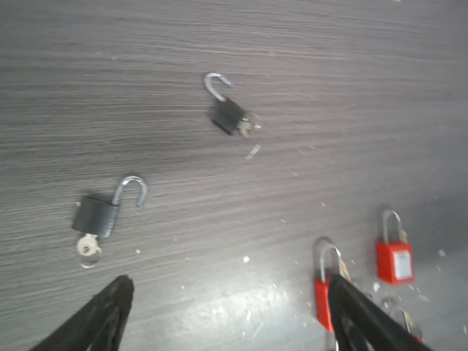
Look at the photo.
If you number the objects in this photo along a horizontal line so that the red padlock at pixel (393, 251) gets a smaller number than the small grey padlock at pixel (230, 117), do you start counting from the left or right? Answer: Right
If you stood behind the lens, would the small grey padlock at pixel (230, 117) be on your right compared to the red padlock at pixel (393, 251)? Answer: No
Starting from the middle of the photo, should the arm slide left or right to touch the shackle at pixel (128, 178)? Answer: Left
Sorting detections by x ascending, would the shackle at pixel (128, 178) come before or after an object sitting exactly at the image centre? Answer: Before
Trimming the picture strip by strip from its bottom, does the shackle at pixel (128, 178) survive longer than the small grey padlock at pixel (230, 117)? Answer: No
